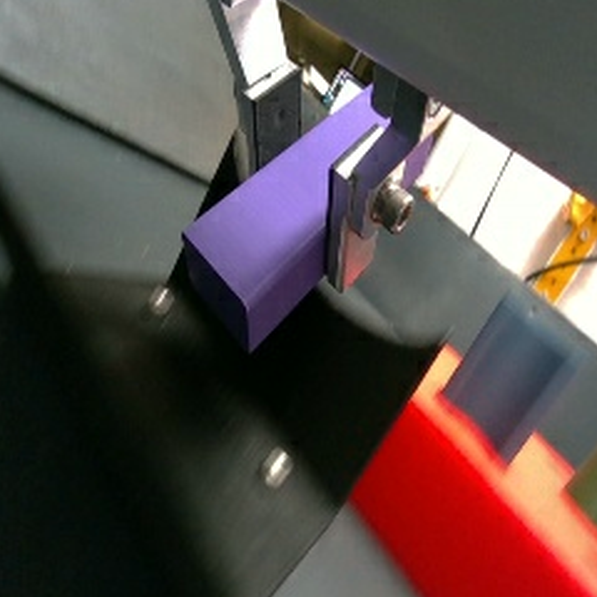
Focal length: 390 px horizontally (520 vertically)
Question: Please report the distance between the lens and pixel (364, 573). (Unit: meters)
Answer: Around 0.152 m.

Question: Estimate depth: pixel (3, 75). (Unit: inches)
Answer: Somewhere near 9.8 in.

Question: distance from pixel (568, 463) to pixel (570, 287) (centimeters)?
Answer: Just about 19.3 cm.

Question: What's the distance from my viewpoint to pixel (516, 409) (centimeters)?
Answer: Approximately 18.4 cm.

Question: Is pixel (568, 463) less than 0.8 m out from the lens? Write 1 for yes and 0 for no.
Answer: 1

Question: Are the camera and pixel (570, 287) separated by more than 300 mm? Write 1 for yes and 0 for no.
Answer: 1

